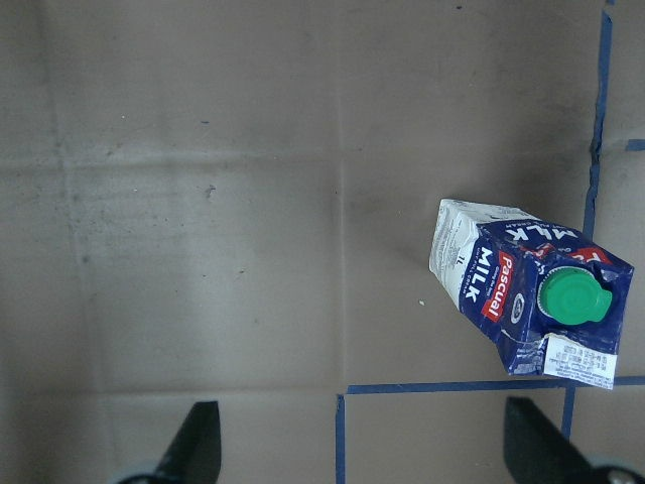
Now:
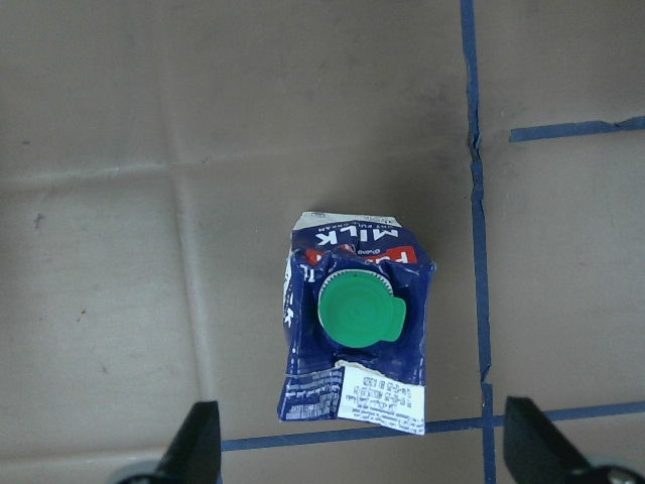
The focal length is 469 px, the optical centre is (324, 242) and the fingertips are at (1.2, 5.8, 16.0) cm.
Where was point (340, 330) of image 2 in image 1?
[560, 311]
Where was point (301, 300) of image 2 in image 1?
[535, 288]
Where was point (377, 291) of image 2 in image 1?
[592, 285]
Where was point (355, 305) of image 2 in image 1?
[574, 293]
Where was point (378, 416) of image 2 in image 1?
[578, 375]
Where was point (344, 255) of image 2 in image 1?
[563, 255]
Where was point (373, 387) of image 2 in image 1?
[573, 354]
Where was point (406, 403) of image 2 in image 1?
[601, 367]
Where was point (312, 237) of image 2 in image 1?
[502, 232]
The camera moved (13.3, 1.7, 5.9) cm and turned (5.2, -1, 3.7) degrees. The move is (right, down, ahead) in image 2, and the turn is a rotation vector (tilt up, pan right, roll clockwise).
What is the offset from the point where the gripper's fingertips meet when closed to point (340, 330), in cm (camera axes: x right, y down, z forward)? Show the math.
In image 1: (560, 311)
Lens distortion: small
Corrected for the turn = (560, 311) rotated by (-5.2, 1, -3.7) degrees = (580, 340)
Disparity in x = 580 - 340 = 240 px
Pixels from centre = 580 - 324 = 256 px
Depth = (focal length * move right - pixels from centre * move ahead) / disparity = (469 * 13.3 - 256 * 5.9) / 240 = (6237.7 - 1510.4) / 240 = 4727.3 / 240 = 19.7 cm
Right of the camera = (x - centre x) * depth / focal length = (340 - 324) * 19.7 / 469 = 0.7 cm
Down from the camera = (y - centre y) * depth / focal length = (330 - 242) * 19.7 / 469 = 3.7 cm
From the fingertips = (right, down, depth) - fingertips = (0.7, 3.7, 19.7) - (1.2, 5.8, 16.0) = (-0.5, -2.1, 3.7) cm
Between the fingers? no
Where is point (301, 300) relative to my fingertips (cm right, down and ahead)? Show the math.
In image 1: (535, 288)
Lens distortion: small
Corrected for the turn = (535, 288) rotated by (-5.2, 1, -3.7) degrees = (551, 318)
Disparity in x = 551 - 301 = 250 px
Pixels from centre = 551 - 324 = 227 px
Depth = (focal length * move right - pixels from centre * move ahead) / disparity = (469 * 13.3 - 227 * 5.9) / 250 = (6237.7 - 1339.3) / 250 = 4898.4 / 250 = 19.6 cm
Right of the camera = (x - centre x) * depth / focal length = (301 - 324) * 19.6 / 469 = -1.0 cm
Down from the camera = (y - centre y) * depth / focal length = (300 - 242) * 19.6 / 469 = 2.4 cm
From the fingertips = (right, down, depth) - fingertips = (-1.0, 2.4, 19.6) - (1.2, 5.8, 16.0) = (-2.2, -3.4, 3.6) cm
Between the fingers? no
